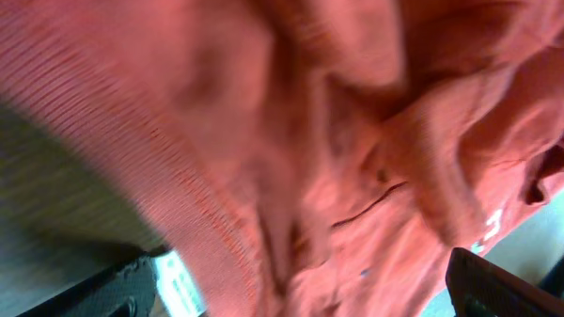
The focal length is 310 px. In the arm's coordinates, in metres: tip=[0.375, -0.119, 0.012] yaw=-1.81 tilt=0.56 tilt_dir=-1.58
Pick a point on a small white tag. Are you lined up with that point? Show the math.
Small white tag: pixel (179, 292)
Where the gripper would land: (269, 233)
Offset right in the image: about -0.032 m
Offset up in the image: about -0.016 m
Image right, in the arm's axes = (cos(yaw), sin(yaw)) = (cos(-1.81), sin(-1.81)) = (-0.237, -0.972)
Image up, in the arm's axes = (-sin(yaw), cos(yaw)) = (0.972, -0.237)
Move = offset right * image right + offset up * image up = -0.032 * (-0.237, -0.972) + (-0.016) * (0.972, -0.237) = (-0.008, 0.035) m
Goal = tip + move = (0.375, -0.119) + (-0.008, 0.035) = (0.367, -0.084) m
Length of the move = sqrt((-0.008)^2 + 0.035^2) = 0.036 m
Lined up (within 0.02 m)? 0.036 >= 0.02, so no
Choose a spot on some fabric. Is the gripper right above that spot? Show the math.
Fabric: pixel (333, 132)
Where the gripper would land: (269, 233)
Offset right in the image: about 0.023 m
Offset up in the image: about 0.036 m
Image right, in the arm's axes = (cos(yaw), sin(yaw)) = (cos(-1.81), sin(-1.81)) = (-0.237, -0.972)
Image up, in the arm's axes = (-sin(yaw), cos(yaw)) = (0.972, -0.237)
Move = offset right * image right + offset up * image up = 0.023 * (-0.237, -0.972) + 0.036 * (0.972, -0.237) = (0.030, -0.031) m
Goal = tip + move = (0.375, -0.119) + (0.030, -0.031) = (0.405, -0.150) m
Length of the move = sqrt(0.030^2 + (-0.031)^2) = 0.043 m
Lined up (within 0.02 m)? 0.043 >= 0.02, so no
